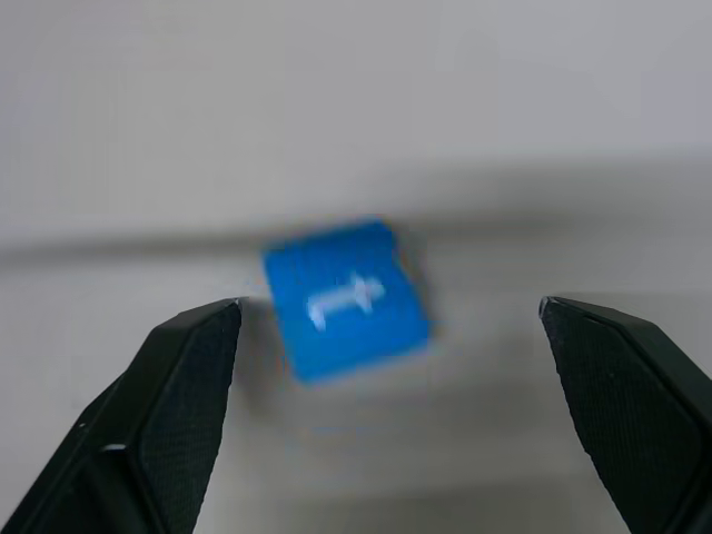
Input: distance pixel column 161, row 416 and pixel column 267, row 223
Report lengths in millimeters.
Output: 54 mm
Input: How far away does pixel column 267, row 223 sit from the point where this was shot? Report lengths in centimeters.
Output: 10.5 cm
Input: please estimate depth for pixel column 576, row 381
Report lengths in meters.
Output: 0.086 m
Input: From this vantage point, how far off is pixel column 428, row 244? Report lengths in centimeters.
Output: 10.5 cm
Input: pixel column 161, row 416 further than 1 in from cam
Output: yes
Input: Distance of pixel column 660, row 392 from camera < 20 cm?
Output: yes
